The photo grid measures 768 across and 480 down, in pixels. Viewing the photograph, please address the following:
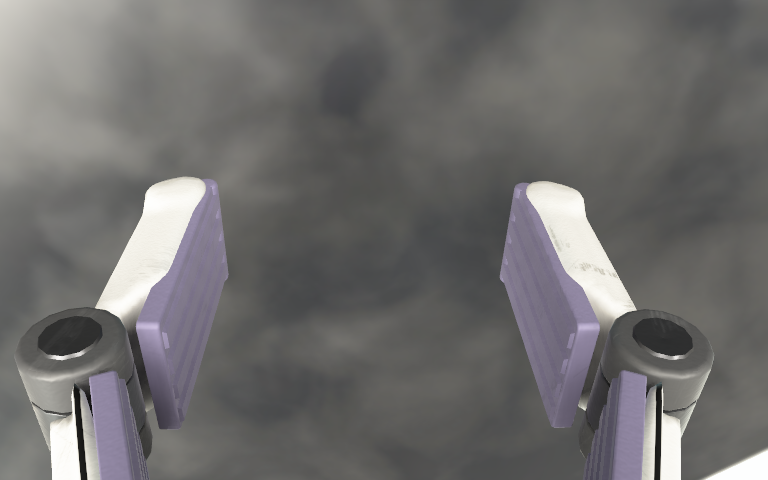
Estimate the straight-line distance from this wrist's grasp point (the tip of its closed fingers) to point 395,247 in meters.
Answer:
0.054

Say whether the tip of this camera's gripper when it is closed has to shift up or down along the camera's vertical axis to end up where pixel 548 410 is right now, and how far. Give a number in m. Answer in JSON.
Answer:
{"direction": "down", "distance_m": 0.025}

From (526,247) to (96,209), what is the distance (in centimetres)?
11.4

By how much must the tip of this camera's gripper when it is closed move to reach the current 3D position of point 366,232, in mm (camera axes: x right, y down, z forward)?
(-1, -6, 51)

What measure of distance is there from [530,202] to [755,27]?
0.077 metres

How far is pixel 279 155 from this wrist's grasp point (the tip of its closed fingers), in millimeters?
51

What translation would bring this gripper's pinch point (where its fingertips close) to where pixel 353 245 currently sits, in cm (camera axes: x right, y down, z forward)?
(-0.5, -0.3, 5.3)

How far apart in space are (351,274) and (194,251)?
7.8 cm

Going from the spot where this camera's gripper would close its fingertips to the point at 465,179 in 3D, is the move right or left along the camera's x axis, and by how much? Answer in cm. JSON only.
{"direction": "right", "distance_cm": 2.5}

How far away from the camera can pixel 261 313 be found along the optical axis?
7.90 inches

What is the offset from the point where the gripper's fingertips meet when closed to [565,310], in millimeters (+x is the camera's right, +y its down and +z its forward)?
(33, 7, -26)

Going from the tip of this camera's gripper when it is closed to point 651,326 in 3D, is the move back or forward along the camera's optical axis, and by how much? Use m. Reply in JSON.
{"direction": "back", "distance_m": 0.034}

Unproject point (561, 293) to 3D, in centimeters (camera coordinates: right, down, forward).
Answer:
(2.9, 0.9, 11.2)

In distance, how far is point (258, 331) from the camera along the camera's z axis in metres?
0.204

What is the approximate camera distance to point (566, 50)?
16.2 cm

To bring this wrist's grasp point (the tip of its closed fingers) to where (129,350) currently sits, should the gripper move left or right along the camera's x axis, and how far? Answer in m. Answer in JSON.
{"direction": "left", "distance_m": 0.034}

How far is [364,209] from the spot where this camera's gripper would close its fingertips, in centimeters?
4.8

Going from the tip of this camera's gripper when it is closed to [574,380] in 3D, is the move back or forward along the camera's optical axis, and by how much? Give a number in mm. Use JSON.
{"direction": "back", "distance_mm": 25}

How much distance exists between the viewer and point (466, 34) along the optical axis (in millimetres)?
159

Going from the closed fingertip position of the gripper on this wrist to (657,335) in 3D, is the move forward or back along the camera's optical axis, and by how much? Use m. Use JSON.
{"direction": "back", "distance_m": 0.035}
